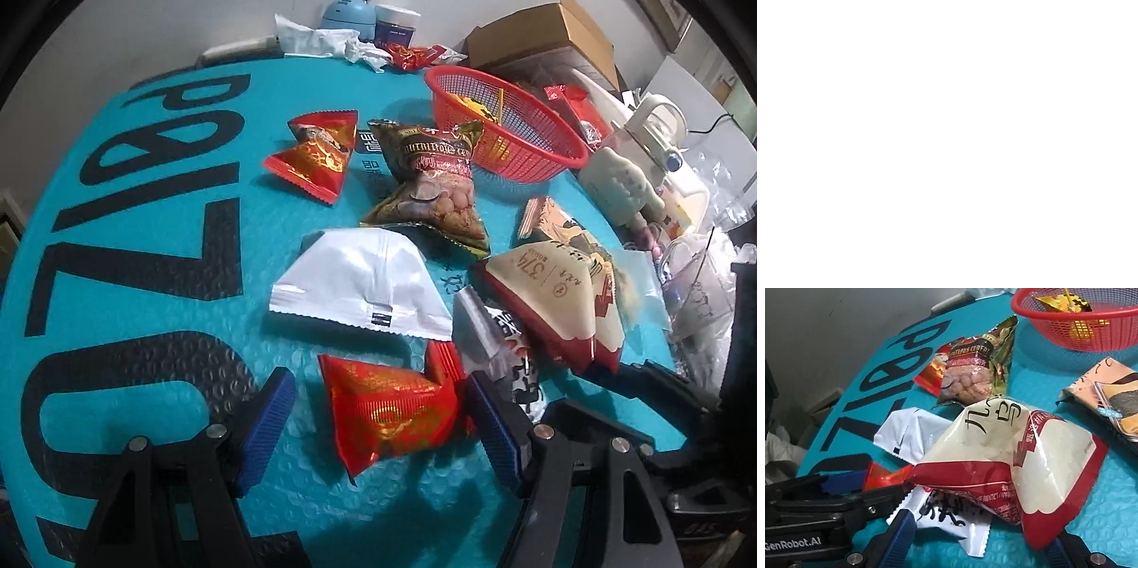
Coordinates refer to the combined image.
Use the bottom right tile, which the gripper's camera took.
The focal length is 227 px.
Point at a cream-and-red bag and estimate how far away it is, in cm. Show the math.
Pixel: (1011, 459)
Endpoints: (986, 509), (1040, 409)
Span in the image = √((1040 - 986)² + (509 - 409)²) = 114 px
True span ≈ 5.5 cm
Depth = focal length · true span / span in the image = 227 · 5.5 / 114 = 11.0 cm
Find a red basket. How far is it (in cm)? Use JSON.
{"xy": [1134, 324], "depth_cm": 13.1}
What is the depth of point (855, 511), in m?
0.11
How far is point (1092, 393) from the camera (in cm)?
13.9
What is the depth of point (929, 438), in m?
0.18
